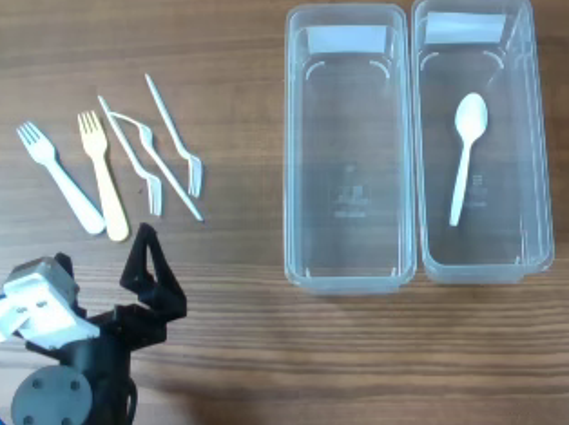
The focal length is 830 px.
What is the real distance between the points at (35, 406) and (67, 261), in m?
0.220
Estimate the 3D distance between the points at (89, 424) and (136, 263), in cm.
14.9
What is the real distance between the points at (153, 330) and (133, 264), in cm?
5.8
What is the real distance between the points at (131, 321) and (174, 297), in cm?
4.6
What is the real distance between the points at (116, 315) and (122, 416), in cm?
8.2
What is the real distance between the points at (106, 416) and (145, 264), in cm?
13.5
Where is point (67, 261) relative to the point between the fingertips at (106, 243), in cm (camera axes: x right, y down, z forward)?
-4.1, 1.8, 1.7
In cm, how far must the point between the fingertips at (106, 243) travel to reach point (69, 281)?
5.3
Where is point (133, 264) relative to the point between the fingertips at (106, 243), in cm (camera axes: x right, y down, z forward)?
4.3, 1.5, -6.6
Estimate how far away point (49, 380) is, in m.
0.589
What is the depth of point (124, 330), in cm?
69.0
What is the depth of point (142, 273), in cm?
67.8
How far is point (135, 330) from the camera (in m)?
0.692
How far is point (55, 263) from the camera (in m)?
0.759
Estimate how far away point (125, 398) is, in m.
0.678
